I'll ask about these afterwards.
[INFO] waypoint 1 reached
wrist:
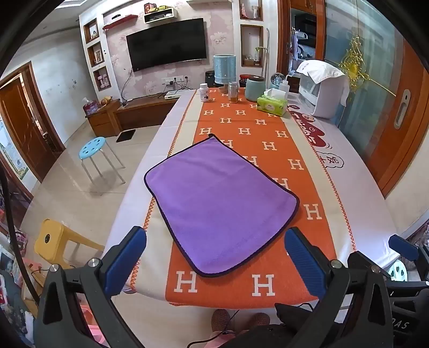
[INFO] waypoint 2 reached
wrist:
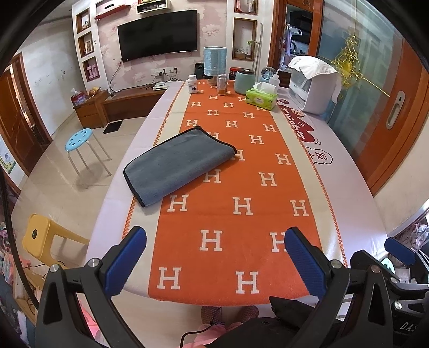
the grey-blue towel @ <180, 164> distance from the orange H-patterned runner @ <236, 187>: 16.0 cm
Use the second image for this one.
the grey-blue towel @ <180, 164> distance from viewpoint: 43.5 cm
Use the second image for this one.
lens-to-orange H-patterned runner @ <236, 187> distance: 40.6 cm
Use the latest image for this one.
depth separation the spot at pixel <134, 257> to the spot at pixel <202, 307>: 66.4 cm
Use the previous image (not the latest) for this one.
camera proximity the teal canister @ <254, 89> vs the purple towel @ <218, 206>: the purple towel
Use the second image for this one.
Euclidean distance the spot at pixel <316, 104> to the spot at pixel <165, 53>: 200.6 cm
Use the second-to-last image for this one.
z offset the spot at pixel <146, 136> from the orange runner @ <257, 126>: 138.2 cm
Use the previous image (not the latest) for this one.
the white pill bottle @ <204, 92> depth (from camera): 79.0 cm
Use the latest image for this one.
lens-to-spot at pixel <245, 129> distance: 57.3 cm
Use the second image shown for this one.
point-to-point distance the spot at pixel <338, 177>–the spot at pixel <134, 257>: 59.1 cm
